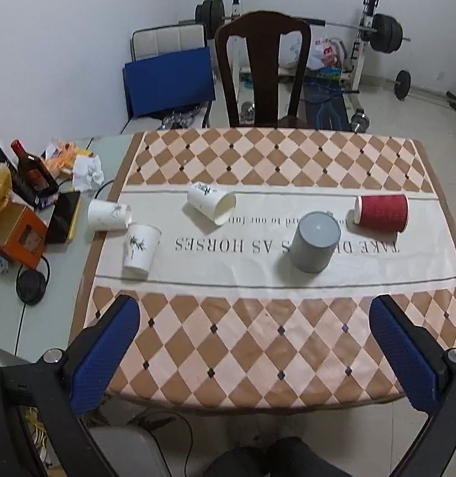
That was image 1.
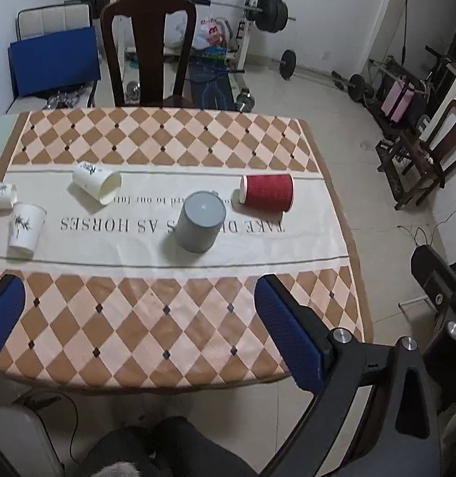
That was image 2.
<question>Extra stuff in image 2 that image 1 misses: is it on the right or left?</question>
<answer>right</answer>
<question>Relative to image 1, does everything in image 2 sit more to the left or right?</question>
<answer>left</answer>
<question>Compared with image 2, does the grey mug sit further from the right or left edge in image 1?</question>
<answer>left</answer>
